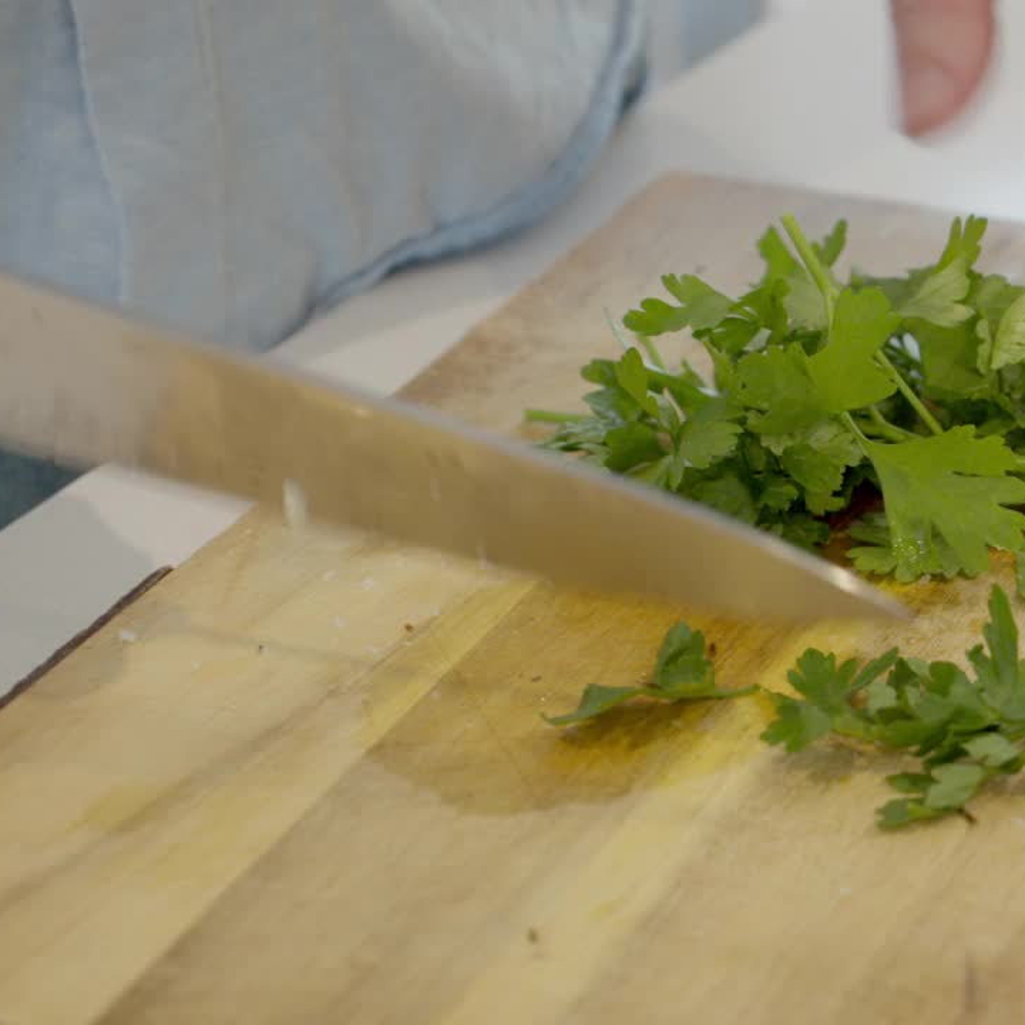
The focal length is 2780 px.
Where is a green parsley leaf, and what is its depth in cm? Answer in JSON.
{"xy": [666, 679], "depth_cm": 53.8}
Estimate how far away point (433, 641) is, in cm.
55.8
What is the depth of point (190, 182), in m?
0.669
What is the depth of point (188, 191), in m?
0.670
